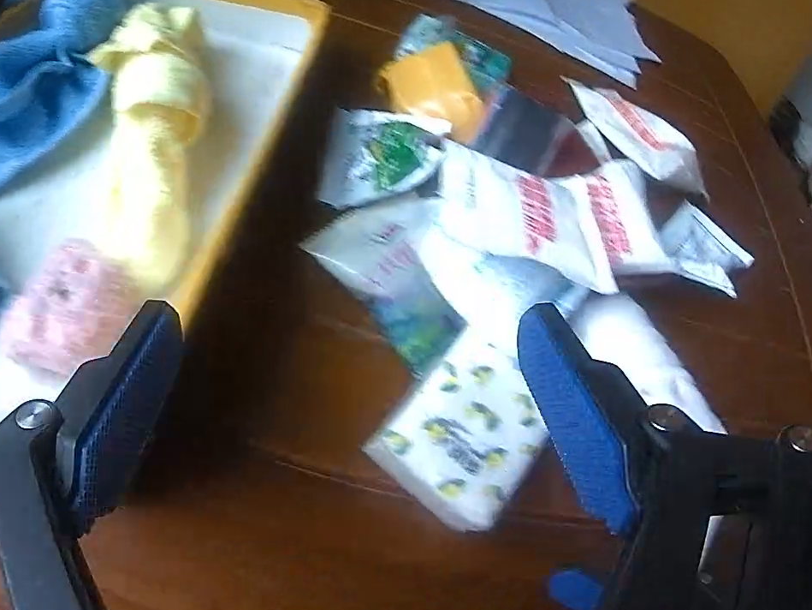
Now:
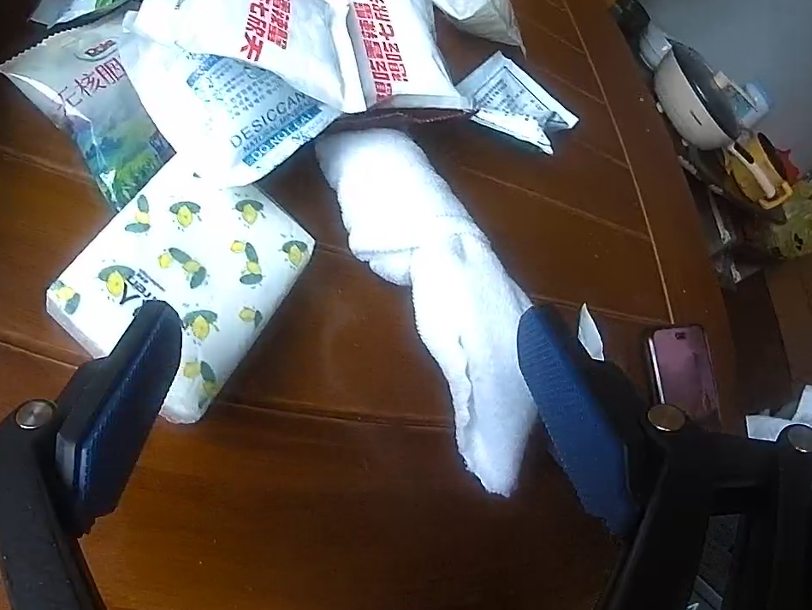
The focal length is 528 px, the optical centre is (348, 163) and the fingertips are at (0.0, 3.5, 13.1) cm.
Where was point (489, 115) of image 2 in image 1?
[685, 265]
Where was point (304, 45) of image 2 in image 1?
[564, 236]
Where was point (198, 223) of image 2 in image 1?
[492, 382]
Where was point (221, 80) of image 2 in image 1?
[503, 267]
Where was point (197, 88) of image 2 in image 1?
[482, 273]
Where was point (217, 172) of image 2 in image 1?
[506, 342]
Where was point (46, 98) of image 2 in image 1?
[351, 276]
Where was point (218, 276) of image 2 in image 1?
[507, 421]
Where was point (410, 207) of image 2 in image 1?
[638, 360]
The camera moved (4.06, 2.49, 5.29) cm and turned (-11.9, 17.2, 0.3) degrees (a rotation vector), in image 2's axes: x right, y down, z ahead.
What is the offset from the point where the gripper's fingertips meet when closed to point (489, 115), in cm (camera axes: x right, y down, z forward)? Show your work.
Match in image 1: (685, 265)
Lens distortion: too large to triangulate
Depth by eye ≈ 28.0 cm
Right of the camera ≈ 7.7 cm
Down from the camera ≈ -2.7 cm
Offset = (right, down, depth) − fingertips = (7.7, -2.7, 28.0) − (0.0, 3.5, 13.1) = (7.7, -6.2, 14.9) cm
Is that point where the fingertips would close? no
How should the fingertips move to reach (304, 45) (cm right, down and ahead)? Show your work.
Match in image 1: (564, 236)
Lens distortion: too large to triangulate
Depth by eye ≈ 17.1 cm
Right of the camera = (x − centre x) × depth / focal length = (304 − 348) × 17.1 / 528 = -1.4 cm
Down from the camera = (y − centre y) × depth / focal length = (45 − 163) × 17.1 / 528 = -3.8 cm
Offset = (right, down, depth) − fingertips = (-1.4, -3.8, 17.1) − (0.0, 3.5, 13.1) = (-1.4, -7.3, 4.0) cm
Is that point where the fingertips would close? no
